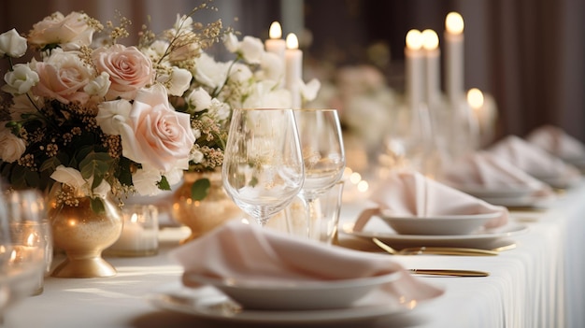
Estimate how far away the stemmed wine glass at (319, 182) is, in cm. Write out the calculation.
Edge pixels: (305, 109), (318, 238)
True size ≈ 14.6 cm
Apparent size = √((318 − 305)² + (238 − 109)²) = 130 px
Focal length ≈ 1360 px
Depth = focal length × true size / apparent size = 1360 × 14.6 / 130 = 152.7 cm
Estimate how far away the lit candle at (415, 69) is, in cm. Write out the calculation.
Edge pixels: (412, 29), (414, 109)
True size ≈ 17.1 cm
Apparent size = √((414 − 412)² + (109 − 29)²) = 80 px
Depth = focal length × true size / apparent size = 1360 × 17.1 / 80 = 290.7 cm
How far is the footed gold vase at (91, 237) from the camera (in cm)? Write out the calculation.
Edge pixels: (86, 197), (86, 278)
True size ≈ 8.9 cm
Apparent size = 278 − 197 = 81 px
Depth = focal length × true size / apparent size = 1360 × 8.9 / 81 = 149.4 cm
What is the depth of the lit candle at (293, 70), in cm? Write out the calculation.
Edge pixels: (293, 33), (294, 108)
True size ≈ 10.4 cm
Apparent size = √((294 − 293)² + (108 − 33)²) = 75 px
Depth = focal length × true size / apparent size = 1360 × 10.4 / 75 = 188.6 cm
